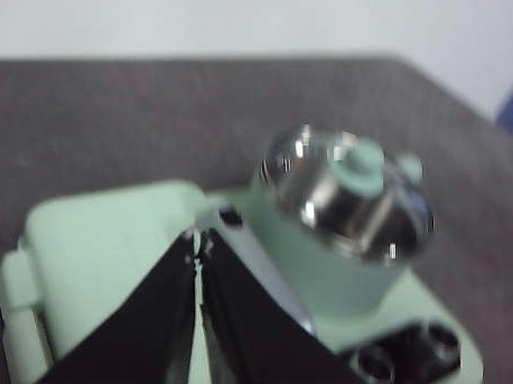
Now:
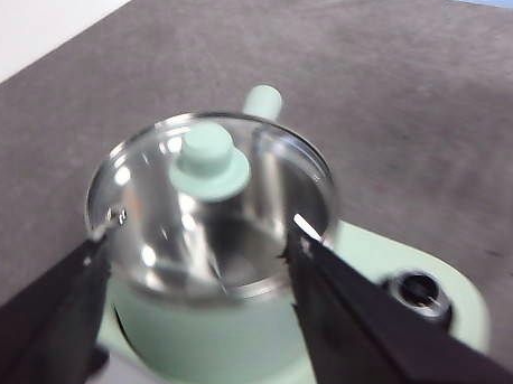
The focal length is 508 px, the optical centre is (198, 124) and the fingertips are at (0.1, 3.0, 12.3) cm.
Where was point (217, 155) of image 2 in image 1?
[369, 166]
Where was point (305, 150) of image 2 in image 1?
[420, 208]
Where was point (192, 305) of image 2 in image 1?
[303, 228]
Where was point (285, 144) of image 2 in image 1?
[406, 196]
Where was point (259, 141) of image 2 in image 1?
[391, 182]
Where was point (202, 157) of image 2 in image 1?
[359, 160]
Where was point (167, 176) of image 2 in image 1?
[323, 163]
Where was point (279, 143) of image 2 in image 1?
[402, 193]
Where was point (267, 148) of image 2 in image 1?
[394, 190]
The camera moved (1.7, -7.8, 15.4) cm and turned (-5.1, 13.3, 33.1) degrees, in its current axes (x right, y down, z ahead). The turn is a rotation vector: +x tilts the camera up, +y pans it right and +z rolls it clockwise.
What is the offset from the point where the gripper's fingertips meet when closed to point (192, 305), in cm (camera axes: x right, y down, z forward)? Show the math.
In image 1: (303, 228)
Lens distortion: small
Corrected for the turn = (303, 228) rotated by (5.1, -13.3, -33.1) degrees = (215, 143)
Disparity in y = 143 - 305 = -162 px
Pixels from centre = 143 - 124 = 19 px
Depth = (focal length * move down - pixels from centre * move ahead) / disparity = (508 * (-7.8) - 19 * 15.4) / (-162) = (-3962.4 - 292.6) / (-162) = -4255 / (-162) = 26.3 cm
Right of the camera = (x - centre x) * depth / focal length = (192 - 198) * 26.3 / 508 = -0.3 cm
Down from the camera = (y - centre y) * depth / focal length = (305 - 124) * 26.3 / 508 = 9.4 cm
Offset = (right, down, depth) - fingertips = (-0.3, 9.4, 26.3) - (0.1, 3.0, 12.3) = (-0.4, 6.4, 14.0) cm
Is that point where the fingertips would close? no
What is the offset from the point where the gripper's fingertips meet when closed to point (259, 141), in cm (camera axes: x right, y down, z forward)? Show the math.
In image 1: (391, 182)
Lens distortion: small
Corrected for the turn = (391, 182) rotated by (5.1, -13.3, -33.1) degrees = (259, 61)
Disparity in y = 61 - 141 = -80 px
Pixels from centre = 61 - 124 = -63 px
Depth = (focal length * move down - pixels from centre * move ahead) / disparity = (508 * (-7.8) - (-63) * 15.4) / (-80) = (-3962.4 - (-970.2)) / (-80) = -2992.2 / (-80) = 37.4 cm
Right of the camera = (x - centre x) * depth / focal length = (259 - 198) * 37.4 / 508 = 4.5 cm
Down from the camera = (y - centre y) * depth / focal length = (141 - 124) * 37.4 / 508 = 1.3 cm
Offset = (right, down, depth) - fingertips = (4.5, 1.3, 37.4) - (0.1, 3.0, 12.3) = (4.4, -1.7, 25.1) cm
Is that point where the fingertips would close? no
